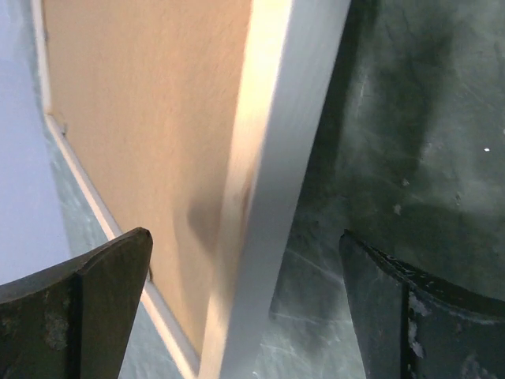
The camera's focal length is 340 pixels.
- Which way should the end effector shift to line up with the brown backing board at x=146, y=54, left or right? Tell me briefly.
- Left for the brown backing board.
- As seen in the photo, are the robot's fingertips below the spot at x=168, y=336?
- No.
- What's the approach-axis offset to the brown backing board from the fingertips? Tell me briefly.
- Around 97 mm forward.
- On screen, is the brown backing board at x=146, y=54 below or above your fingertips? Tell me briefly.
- In the image, the brown backing board at x=146, y=54 is above the fingertips.
